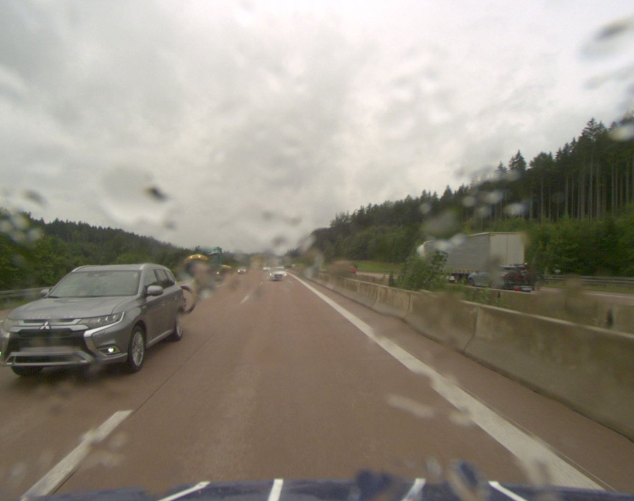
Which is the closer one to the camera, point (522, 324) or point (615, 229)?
point (522, 324)

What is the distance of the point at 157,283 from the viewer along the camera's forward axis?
7.42m

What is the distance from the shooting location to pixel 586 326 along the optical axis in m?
7.69

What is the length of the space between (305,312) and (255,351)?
621cm

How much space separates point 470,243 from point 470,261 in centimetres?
143

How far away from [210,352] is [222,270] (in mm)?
38146

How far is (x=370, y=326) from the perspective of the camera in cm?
1093

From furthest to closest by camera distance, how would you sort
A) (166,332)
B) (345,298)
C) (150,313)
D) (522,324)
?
(345,298) > (522,324) > (166,332) > (150,313)

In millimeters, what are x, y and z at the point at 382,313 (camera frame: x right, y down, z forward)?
(1846, 1863, 12525)

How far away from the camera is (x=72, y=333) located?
5.18 meters

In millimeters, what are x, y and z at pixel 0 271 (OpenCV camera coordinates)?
(-43220, 2942, 52995)

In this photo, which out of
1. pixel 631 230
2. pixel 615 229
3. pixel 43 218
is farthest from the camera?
pixel 43 218

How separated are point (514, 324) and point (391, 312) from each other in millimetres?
3177

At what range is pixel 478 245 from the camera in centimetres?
3319

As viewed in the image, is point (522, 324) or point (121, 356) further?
point (522, 324)

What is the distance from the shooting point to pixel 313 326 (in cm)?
1102

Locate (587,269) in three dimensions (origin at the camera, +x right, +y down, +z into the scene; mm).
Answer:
(34201, 2659, 57465)

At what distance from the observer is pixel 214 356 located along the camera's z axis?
7.59 metres

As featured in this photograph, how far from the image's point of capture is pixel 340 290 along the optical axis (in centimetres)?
2194

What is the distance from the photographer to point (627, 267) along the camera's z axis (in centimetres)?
5619

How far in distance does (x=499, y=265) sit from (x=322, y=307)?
18.9 metres

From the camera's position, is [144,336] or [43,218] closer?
[144,336]

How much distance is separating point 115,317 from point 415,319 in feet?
21.5
